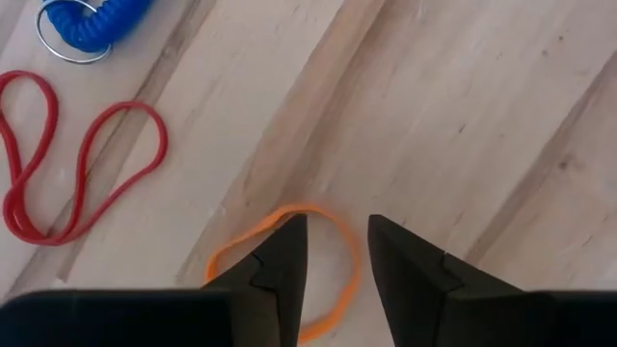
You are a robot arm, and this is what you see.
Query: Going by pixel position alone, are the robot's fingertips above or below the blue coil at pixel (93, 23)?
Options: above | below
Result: below
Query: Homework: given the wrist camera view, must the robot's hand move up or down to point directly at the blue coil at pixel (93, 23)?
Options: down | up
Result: up
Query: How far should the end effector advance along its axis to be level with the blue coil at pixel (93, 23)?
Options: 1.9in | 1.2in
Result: 1.2in
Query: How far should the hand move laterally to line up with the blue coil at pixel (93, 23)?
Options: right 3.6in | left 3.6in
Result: left 3.6in
